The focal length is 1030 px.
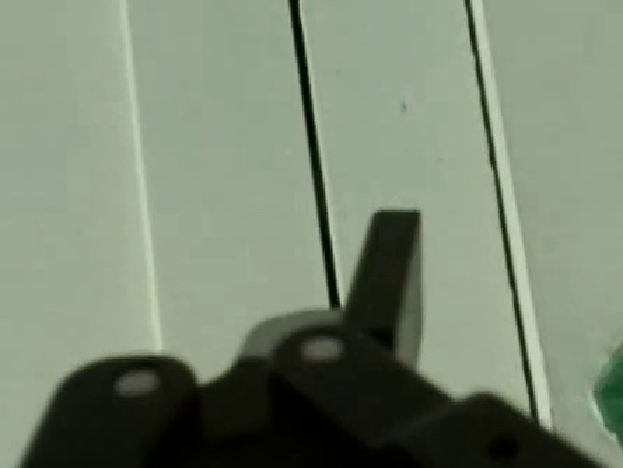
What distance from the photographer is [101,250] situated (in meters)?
0.27

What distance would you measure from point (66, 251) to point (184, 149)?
0.04 m

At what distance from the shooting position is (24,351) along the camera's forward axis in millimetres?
264

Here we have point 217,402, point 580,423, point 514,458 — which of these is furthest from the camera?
point 580,423

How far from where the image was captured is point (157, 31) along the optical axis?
28.0 cm

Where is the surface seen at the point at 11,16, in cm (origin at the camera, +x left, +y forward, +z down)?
(7.6, 28.0, -5.7)

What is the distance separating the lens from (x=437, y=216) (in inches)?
10.70

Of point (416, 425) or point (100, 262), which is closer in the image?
point (416, 425)

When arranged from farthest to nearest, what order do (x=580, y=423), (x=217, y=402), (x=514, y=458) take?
1. (x=580, y=423)
2. (x=217, y=402)
3. (x=514, y=458)

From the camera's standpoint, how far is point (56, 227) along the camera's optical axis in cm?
26.9

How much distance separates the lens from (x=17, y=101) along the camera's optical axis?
0.28 m

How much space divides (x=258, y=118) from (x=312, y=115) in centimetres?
1.4

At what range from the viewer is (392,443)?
95 mm

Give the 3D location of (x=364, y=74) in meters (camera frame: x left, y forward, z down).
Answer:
(-0.014, 0.280, -0.043)

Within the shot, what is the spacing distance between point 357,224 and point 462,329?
39 mm

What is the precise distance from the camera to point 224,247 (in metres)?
0.27

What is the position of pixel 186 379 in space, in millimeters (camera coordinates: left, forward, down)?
(13, 115, 15)

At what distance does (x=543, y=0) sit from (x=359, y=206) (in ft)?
0.26

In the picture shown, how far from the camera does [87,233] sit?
0.27 meters

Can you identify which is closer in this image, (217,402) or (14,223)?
(217,402)

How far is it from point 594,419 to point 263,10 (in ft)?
0.46

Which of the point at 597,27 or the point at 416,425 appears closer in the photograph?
the point at 416,425

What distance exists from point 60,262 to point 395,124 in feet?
0.30
